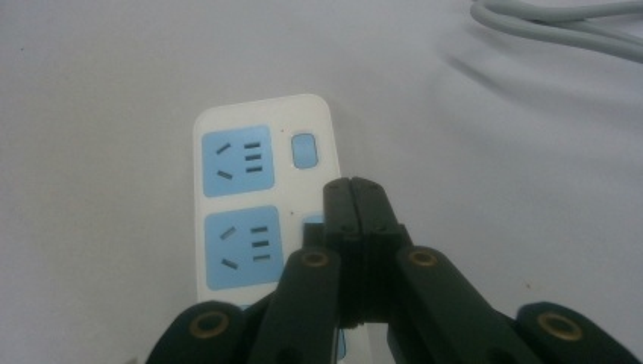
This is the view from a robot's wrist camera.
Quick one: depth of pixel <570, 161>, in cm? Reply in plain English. Approximately 18.5 centimetres.
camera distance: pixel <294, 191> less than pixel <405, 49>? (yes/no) yes
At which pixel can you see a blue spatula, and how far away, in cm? I'd need a view that shows the blue spatula, and this one doesn't.
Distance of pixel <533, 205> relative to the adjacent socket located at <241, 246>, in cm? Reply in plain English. Around 15.4 centimetres.
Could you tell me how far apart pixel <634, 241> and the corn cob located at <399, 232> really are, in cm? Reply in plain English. I can't tell, because I don't see any corn cob.
